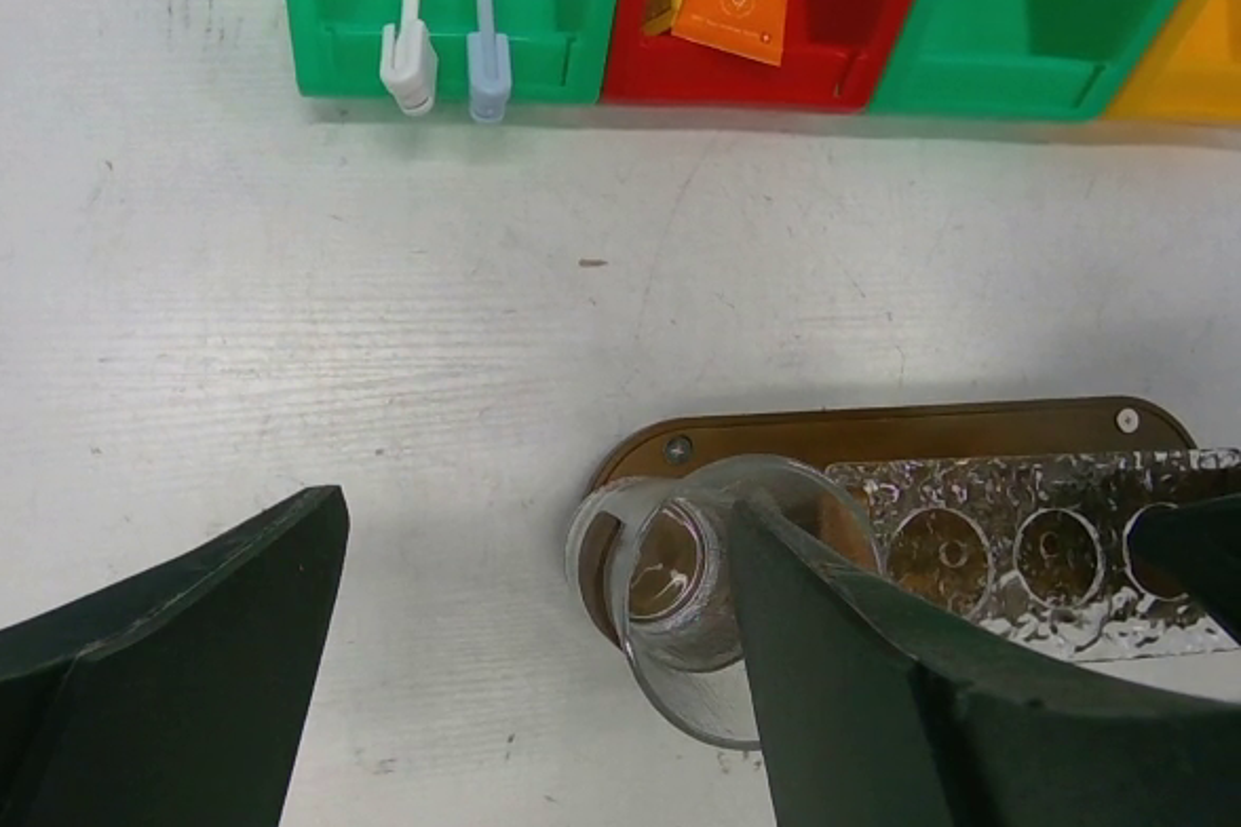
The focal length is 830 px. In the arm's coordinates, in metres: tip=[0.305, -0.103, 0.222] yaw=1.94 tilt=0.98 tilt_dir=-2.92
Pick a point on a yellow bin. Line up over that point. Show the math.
Yellow bin: at (1187, 79)
Going straight down, the gripper lands at: (454, 492)
Error right in the picture ≈ 0.330 m
Error up in the picture ≈ 0.192 m
Picture right, in the arm's axes = (cos(yaw), sin(yaw)) = (cos(1.94), sin(1.94)) = (-0.361, 0.933)
Picture up, in the arm's axes = (-sin(yaw), cos(yaw)) = (-0.933, -0.361)
Move = error right × picture right + error up × picture up = 0.330 × (-0.361, 0.933) + 0.192 × (-0.933, -0.361) = (-0.298, 0.239) m
Goal = tip + move = (0.305, -0.103) + (-0.298, 0.239) = (0.007, 0.136) m
Length of the move = √((-0.298)² + 0.239²) = 0.382 m
Lined up before moving (within 0.02 m)? 0.382 ≥ 0.02, so no
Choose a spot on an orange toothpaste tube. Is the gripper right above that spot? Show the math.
Orange toothpaste tube: at (731, 11)
Going straight down, the gripper lands at: (454, 492)
Error right in the picture ≈ 0.105 m
Error up in the picture ≈ 0.195 m
Picture right, in the arm's axes = (cos(yaw), sin(yaw)) = (cos(1.94), sin(1.94)) = (-0.361, 0.933)
Picture up, in the arm's axes = (-sin(yaw), cos(yaw)) = (-0.933, -0.361)
Move = error right × picture right + error up × picture up = 0.105 × (-0.361, 0.933) + 0.195 × (-0.933, -0.361) = (-0.220, 0.028) m
Goal = tip + move = (0.305, -0.103) + (-0.220, 0.028) = (0.085, -0.075) m
Length of the move = √((-0.220)² + 0.028²) = 0.222 m
Lined up (within 0.02 m)? 0.222 ≥ 0.02, so no
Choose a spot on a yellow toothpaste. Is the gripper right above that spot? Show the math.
Yellow toothpaste: at (665, 1)
Going straight down, the gripper lands at: (454, 492)
Error right in the picture ≈ 0.078 m
Error up in the picture ≈ 0.199 m
Picture right, in the arm's axes = (cos(yaw), sin(yaw)) = (cos(1.94), sin(1.94)) = (-0.361, 0.933)
Picture up, in the arm's axes = (-sin(yaw), cos(yaw)) = (-0.933, -0.361)
Move = error right × picture right + error up × picture up = 0.078 × (-0.361, 0.933) + 0.199 × (-0.933, -0.361) = (-0.214, 0.001) m
Goal = tip + move = (0.305, -0.103) + (-0.214, 0.001) = (0.091, -0.102) m
Length of the move = √((-0.214)² + 0.001²) = 0.214 m
Lined up (within 0.02 m)? 0.214 ≥ 0.02, so no
